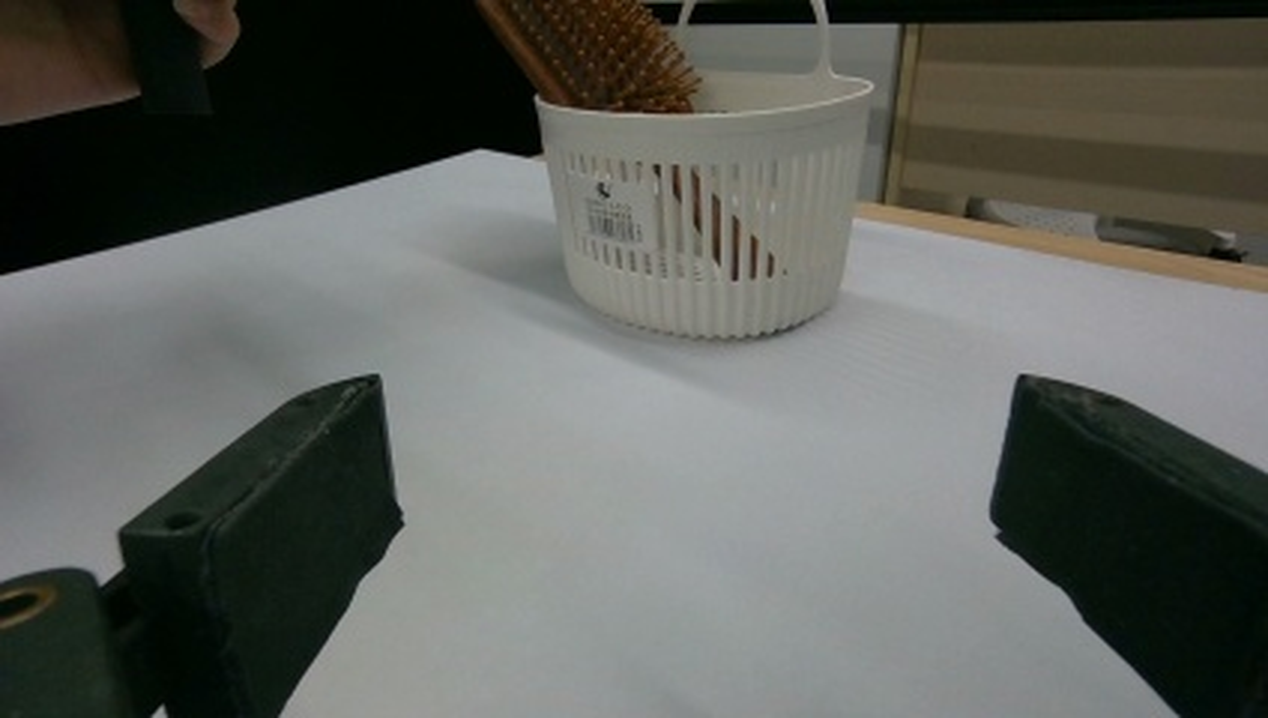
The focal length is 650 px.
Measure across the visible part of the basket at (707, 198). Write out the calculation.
Real size ≈ 14.4 cm
Edges: (564, 247), (863, 142)
Size in the image = sqrt((863 - 564)^2 + (247 - 142)^2) = 317 px
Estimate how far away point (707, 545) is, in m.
0.195
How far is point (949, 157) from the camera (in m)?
1.355
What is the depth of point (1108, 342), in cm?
27.8
